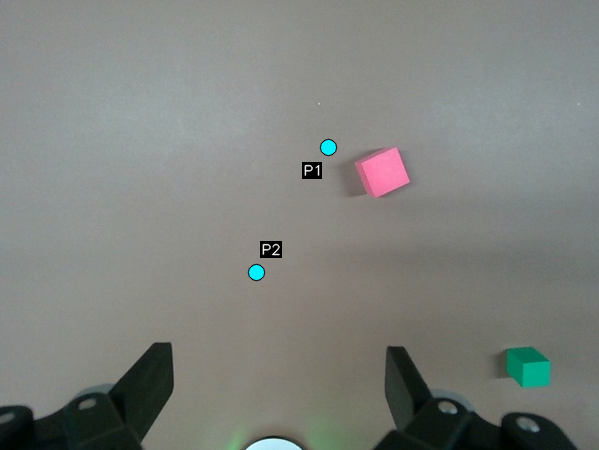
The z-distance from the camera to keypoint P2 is 647mm.
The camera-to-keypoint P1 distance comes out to 606mm.
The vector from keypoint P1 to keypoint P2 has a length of 250mm.
